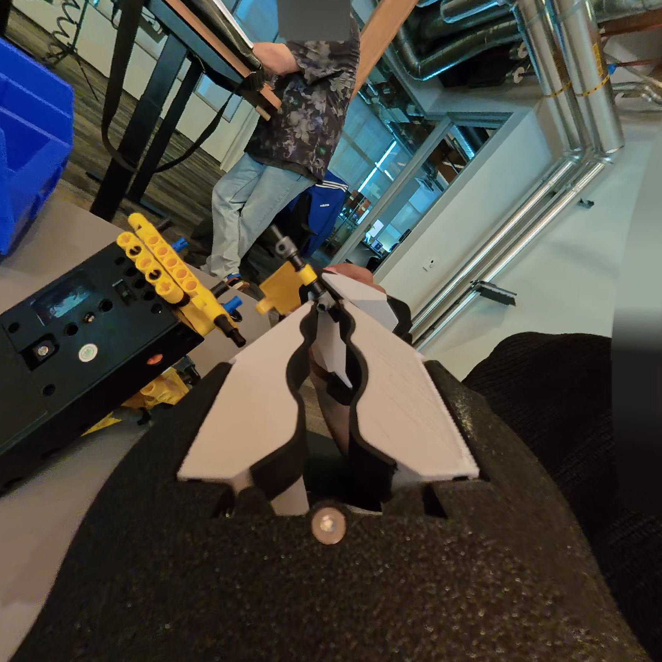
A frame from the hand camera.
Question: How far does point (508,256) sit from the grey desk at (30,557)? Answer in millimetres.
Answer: 3046 mm

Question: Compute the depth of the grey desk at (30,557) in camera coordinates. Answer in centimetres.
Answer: 12.0 cm

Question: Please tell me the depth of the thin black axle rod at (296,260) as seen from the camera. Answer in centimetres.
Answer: 14.7 cm

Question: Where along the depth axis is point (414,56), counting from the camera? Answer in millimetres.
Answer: 3087 mm

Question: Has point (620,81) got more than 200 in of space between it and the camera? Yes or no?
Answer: no

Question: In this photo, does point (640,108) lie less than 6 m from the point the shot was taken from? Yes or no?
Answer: yes

